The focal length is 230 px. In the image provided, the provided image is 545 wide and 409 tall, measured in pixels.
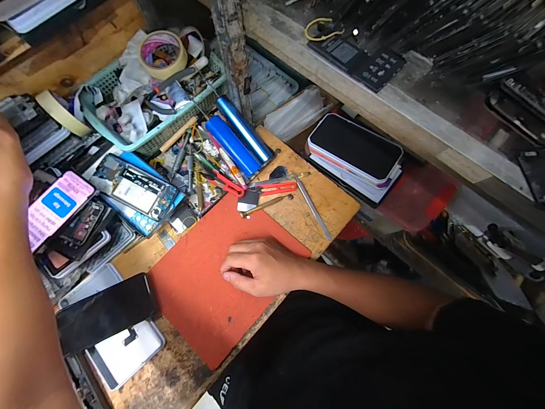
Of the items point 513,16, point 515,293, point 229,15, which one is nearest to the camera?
point 513,16

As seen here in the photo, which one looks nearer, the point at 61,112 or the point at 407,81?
the point at 407,81

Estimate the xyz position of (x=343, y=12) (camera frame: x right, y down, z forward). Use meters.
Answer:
(0.080, -0.218, 0.260)

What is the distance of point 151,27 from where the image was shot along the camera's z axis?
476 mm

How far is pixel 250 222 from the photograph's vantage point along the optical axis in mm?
445

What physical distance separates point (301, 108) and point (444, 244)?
1.545 ft

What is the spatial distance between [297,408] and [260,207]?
359mm

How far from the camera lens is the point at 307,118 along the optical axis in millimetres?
620

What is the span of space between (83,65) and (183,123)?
0.204 meters

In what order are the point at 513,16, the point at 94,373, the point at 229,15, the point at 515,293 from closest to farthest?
the point at 513,16
the point at 229,15
the point at 94,373
the point at 515,293

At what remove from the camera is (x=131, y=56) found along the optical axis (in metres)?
0.469

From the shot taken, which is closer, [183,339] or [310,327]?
[183,339]

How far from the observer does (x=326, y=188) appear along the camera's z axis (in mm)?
470

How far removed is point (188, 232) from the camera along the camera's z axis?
44.6 centimetres

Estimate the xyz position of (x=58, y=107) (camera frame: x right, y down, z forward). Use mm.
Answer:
(-360, -163, 386)

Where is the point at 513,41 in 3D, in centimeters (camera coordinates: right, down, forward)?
(21.4, -14.4, 20.2)

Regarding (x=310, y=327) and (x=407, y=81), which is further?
(x=310, y=327)

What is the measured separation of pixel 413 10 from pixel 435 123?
11.6cm

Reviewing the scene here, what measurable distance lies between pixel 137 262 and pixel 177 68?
0.397 m

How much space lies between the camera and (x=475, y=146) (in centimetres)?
23.7

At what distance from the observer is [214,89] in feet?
1.495

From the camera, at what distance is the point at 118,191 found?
1.371 feet

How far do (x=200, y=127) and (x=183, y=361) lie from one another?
0.445 metres
